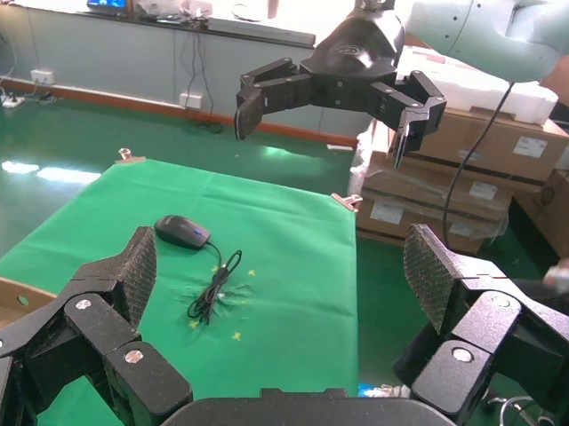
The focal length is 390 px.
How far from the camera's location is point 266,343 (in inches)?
20.99

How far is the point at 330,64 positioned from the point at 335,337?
15.25 inches

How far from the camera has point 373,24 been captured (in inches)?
13.00

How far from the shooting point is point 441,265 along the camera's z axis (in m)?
0.128

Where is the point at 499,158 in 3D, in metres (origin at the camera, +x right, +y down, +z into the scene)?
(0.902, -0.230, 1.694)

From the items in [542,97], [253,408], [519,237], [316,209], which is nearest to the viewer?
[253,408]

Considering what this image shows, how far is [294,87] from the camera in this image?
30.6cm

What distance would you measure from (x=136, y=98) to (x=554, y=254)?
9.562 feet

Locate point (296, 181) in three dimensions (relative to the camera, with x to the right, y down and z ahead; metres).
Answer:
(0.068, -0.192, 2.379)

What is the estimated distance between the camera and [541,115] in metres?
1.655

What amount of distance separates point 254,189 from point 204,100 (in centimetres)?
226.6

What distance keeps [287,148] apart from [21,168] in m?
1.673

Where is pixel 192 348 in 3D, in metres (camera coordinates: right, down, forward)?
(-0.124, 0.182, 0.509)

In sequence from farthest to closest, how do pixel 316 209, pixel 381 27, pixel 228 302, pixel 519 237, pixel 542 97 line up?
pixel 519 237 > pixel 542 97 > pixel 316 209 > pixel 228 302 > pixel 381 27

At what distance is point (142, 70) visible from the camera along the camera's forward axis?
9.319 feet

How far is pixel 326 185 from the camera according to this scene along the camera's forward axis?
238.1cm

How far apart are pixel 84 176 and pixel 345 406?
94.17 inches

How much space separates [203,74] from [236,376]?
2689mm

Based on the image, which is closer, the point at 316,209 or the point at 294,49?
the point at 316,209

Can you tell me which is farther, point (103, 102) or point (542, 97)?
point (103, 102)

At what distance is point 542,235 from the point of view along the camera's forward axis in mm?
2147

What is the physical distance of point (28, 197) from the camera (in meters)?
1.920

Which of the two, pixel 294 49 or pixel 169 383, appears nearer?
pixel 169 383
